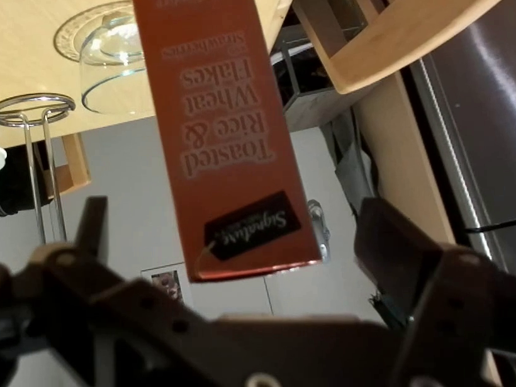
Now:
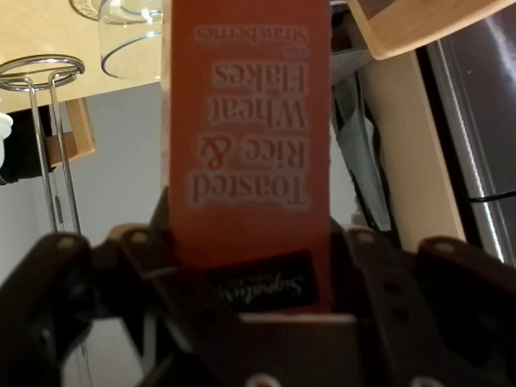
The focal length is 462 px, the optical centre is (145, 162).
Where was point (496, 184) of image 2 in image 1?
[490, 215]
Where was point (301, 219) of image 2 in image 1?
moved
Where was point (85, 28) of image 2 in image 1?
[70, 69]
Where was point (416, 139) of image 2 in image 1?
[411, 171]
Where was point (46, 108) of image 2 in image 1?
[42, 143]
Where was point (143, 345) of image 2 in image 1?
on the gripper
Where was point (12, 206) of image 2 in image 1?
[17, 241]
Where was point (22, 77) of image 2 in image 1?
[17, 113]
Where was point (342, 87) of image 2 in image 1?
[339, 122]
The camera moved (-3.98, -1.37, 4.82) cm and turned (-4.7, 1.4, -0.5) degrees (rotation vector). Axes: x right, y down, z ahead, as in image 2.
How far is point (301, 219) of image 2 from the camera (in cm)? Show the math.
Match in image 1: it moved, so can't triangulate
Depth ~ 12.8 cm
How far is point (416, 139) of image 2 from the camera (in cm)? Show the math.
Match in image 1: (411, 171)
Lens distortion: small
Corrected for the turn = (411, 171) rotated by (4.7, -1.4, 0.5) degrees = (397, 135)
Disparity in x = 397 - 416 = -19 px
Pixels from centre = 397 - 145 = 252 px
Depth = (focal length * move right - pixels from centre * move ahead) / disparity = (462 * (-3.98) - 252 * 4.82) / (-19) = (-1838.76 - 1214.64) / (-19) = -3053.4 / (-19) = 160.7 cm
